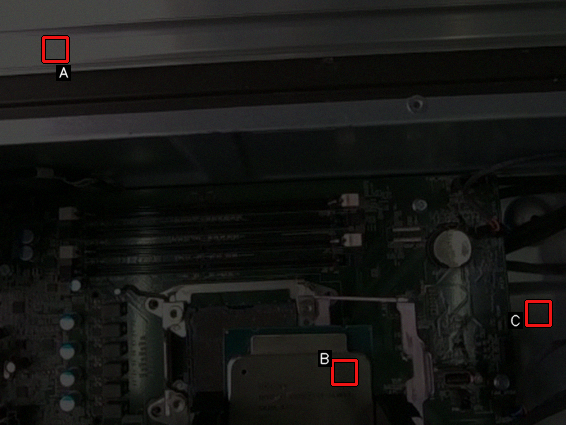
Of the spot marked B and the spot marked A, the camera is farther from the spot marked A.
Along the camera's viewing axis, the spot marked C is 29.0 cm out.
